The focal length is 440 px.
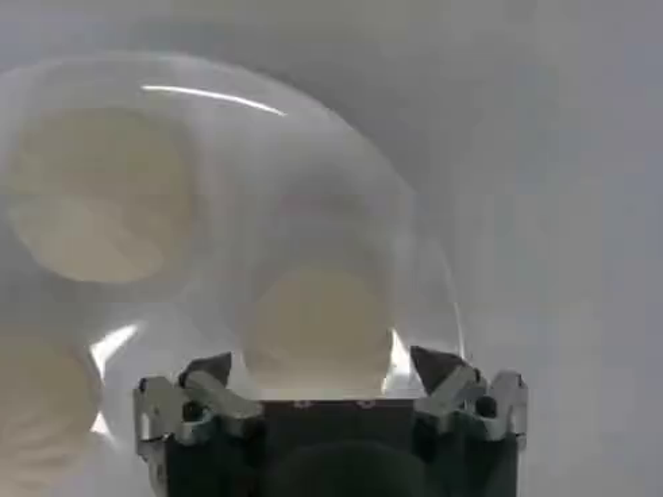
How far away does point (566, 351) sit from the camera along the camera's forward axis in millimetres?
280

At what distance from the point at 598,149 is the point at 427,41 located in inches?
5.09

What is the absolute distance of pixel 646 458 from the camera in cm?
29.8

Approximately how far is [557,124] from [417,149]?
94mm

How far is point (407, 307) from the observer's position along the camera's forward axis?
0.811ft

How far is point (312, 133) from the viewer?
0.739ft

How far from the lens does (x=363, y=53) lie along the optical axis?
246mm

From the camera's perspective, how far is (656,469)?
30.1cm

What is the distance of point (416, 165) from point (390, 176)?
0.022 metres

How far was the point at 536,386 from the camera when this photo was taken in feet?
0.901

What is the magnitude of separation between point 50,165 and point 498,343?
0.259 m

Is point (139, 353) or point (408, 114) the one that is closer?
point (139, 353)

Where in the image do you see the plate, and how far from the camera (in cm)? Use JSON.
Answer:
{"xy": [234, 204], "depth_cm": 22.5}

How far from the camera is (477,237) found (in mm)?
264

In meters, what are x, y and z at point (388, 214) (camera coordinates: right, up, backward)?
(0.030, 0.019, -0.242)

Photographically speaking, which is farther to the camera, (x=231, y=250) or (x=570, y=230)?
(x=570, y=230)

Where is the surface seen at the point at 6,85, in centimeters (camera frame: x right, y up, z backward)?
(-14.4, 7.2, -18.5)

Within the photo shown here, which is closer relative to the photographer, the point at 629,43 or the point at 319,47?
the point at 319,47
